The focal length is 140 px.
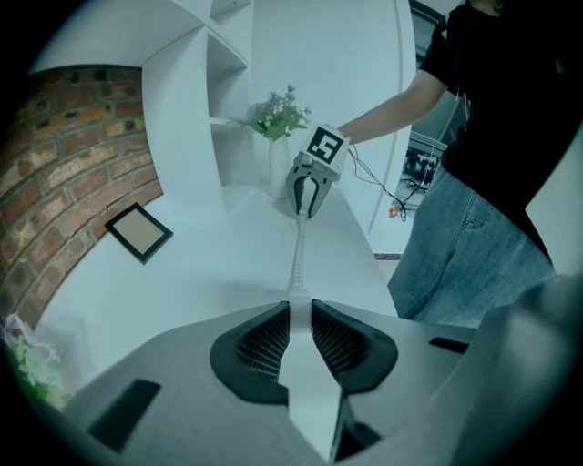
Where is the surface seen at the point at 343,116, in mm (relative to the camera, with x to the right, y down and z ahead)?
(271, -656, 611)

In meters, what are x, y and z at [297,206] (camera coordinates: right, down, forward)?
(0.005, -0.067, 0.328)

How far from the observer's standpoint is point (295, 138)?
2.323 feet

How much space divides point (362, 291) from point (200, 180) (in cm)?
43.0

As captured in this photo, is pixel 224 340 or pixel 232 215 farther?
pixel 232 215

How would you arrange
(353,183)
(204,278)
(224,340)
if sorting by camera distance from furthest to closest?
(353,183) → (204,278) → (224,340)

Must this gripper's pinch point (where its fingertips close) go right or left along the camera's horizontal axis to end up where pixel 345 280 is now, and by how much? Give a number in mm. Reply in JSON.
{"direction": "right", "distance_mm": 72}

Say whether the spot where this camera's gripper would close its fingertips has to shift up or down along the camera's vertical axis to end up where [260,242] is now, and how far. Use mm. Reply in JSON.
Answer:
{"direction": "up", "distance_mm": 35}

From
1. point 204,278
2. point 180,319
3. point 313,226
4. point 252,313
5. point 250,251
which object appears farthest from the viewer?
point 313,226

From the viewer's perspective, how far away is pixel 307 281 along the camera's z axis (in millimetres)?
205

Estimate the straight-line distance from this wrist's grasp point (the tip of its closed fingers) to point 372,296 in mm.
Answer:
134

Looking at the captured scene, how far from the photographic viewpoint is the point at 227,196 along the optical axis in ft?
1.542

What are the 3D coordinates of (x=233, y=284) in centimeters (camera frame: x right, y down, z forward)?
(-9.6, 8.0, 19.7)

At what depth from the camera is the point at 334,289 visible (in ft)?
0.633

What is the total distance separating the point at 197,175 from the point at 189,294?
0.287 metres

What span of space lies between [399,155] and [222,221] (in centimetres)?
105.9

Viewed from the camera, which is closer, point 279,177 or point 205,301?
point 205,301

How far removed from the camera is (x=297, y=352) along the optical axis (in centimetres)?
12.6

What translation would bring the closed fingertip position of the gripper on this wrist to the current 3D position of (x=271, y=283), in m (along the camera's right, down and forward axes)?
(-0.045, 0.023, 0.092)

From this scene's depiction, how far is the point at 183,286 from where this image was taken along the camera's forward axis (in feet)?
0.606

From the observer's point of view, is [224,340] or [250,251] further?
[250,251]

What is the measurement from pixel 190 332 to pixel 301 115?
499mm

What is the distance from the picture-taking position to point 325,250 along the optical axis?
26.1cm

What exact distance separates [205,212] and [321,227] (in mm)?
327

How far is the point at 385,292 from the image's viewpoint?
0.183 meters

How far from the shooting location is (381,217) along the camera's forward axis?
3.244 ft

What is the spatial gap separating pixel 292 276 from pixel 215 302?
4.85 inches
